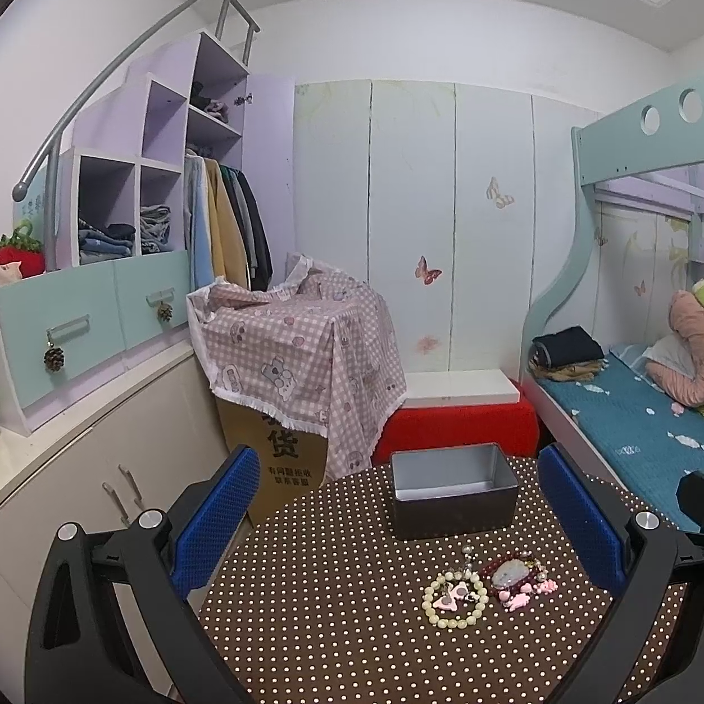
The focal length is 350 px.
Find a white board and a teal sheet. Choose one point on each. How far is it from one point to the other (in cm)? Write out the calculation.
White board: pixel (414, 117), depth ≈ 137.9 cm
Teal sheet: pixel (651, 446), depth ≈ 92.1 cm
Gap in the image plane ≈ 162.8 cm
Depth gap = 137.9 - 92.1 = 45.8 cm
Straight-line distance = sqrt(gap in the image plane^2 + depth gap^2) = sqrt(162.8^2 + 45.8^2) = 169.1 cm
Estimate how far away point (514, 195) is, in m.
1.500
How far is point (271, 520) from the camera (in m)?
0.385
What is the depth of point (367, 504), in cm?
43.0
